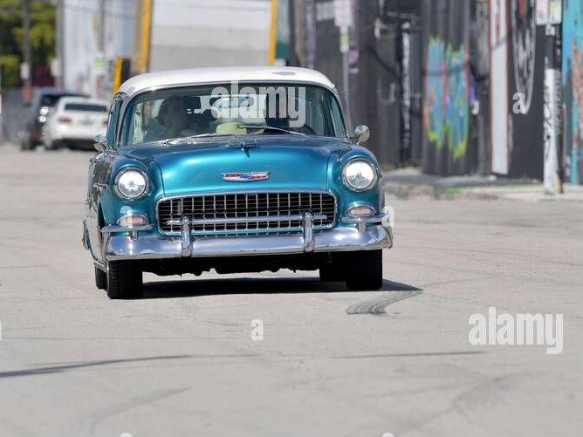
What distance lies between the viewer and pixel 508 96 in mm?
34795

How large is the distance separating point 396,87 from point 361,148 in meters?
29.1

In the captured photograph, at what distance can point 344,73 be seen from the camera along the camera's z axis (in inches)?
1696

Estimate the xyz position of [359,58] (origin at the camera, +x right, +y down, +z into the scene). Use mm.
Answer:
(1591, -3773, 44578)

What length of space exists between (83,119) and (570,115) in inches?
1066

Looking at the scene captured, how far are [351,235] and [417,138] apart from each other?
28.9 meters

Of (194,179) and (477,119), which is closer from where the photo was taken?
(194,179)

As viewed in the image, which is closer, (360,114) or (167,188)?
(167,188)

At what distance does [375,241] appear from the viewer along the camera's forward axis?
13623mm

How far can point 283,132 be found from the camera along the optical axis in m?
14.6

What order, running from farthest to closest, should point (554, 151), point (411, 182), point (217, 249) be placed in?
point (411, 182) > point (554, 151) > point (217, 249)

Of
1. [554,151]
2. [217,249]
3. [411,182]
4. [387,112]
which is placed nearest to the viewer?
[217,249]

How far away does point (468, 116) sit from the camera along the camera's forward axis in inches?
1461

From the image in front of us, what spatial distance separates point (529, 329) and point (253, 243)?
2.54m

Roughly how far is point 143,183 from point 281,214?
1003mm

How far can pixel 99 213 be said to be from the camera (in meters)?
14.1

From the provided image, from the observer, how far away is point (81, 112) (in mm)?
56818

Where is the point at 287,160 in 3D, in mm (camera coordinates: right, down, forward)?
(-28, -419, 13628)

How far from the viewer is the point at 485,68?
1438 inches

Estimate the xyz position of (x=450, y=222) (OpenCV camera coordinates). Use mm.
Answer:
(2022, 54, 24184)

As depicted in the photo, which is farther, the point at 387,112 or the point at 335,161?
the point at 387,112

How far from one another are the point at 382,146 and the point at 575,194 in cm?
1447

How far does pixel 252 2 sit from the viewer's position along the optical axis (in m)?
34.1
